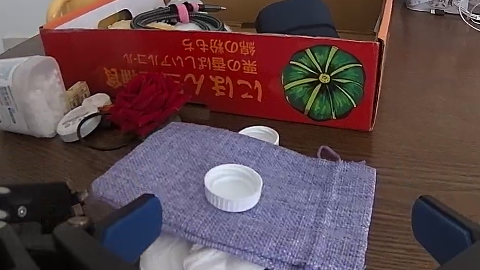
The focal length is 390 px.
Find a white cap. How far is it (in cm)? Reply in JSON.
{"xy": [231, 185], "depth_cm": 19.6}
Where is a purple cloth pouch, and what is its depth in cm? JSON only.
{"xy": [306, 229], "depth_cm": 18.4}
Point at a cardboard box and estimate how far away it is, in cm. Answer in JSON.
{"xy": [291, 78], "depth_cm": 27.3}
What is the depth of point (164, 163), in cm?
20.7
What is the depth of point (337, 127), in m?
0.285
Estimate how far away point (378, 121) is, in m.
0.295
